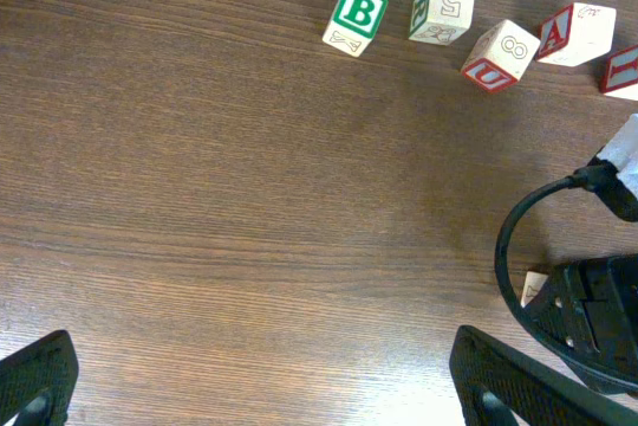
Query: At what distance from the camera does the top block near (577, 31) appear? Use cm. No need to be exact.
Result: About 26 cm.
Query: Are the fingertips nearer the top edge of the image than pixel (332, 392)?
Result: Yes.
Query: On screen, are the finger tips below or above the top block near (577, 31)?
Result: Below.
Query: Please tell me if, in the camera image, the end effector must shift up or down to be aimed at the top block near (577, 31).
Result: Up.
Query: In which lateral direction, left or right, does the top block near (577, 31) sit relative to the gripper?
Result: Right.
